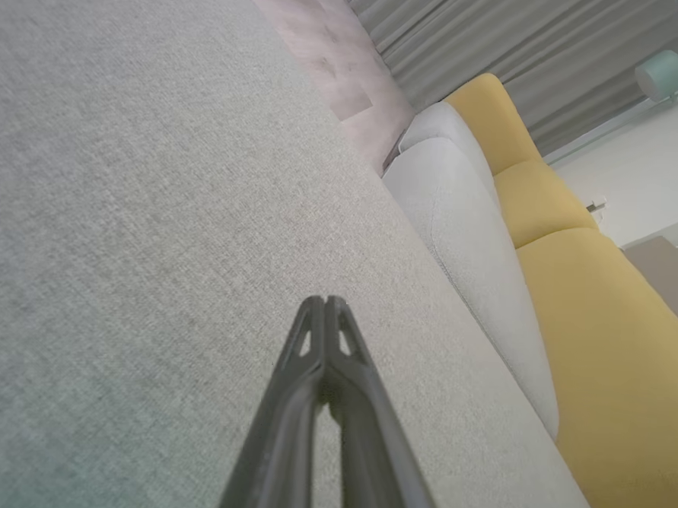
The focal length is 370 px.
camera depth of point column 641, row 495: 670 millimeters
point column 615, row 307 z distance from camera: 1045 millimeters
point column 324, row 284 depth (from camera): 210 millimeters
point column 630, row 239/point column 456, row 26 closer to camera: point column 630, row 239
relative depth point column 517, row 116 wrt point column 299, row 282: 2437 millimeters
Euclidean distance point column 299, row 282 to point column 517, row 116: 2891 millimeters
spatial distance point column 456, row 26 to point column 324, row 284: 3611 millimeters
